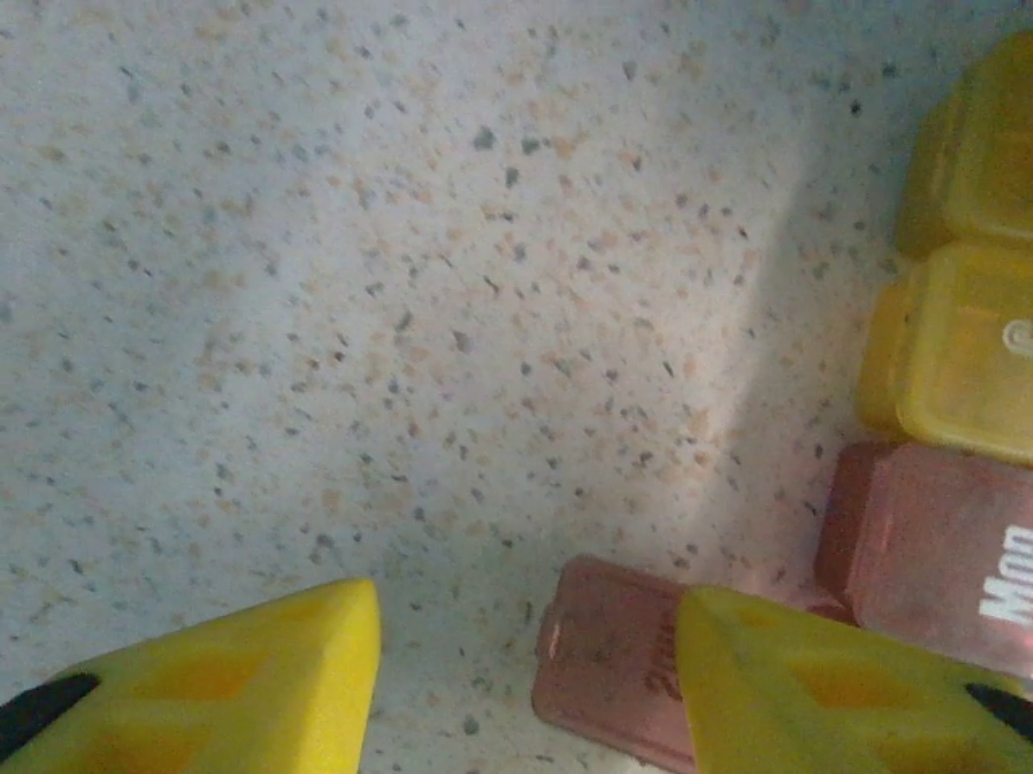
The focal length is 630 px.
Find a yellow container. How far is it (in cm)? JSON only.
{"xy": [948, 358], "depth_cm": 8.7}
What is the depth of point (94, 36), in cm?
12.9
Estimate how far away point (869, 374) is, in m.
0.104
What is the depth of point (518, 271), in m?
0.117
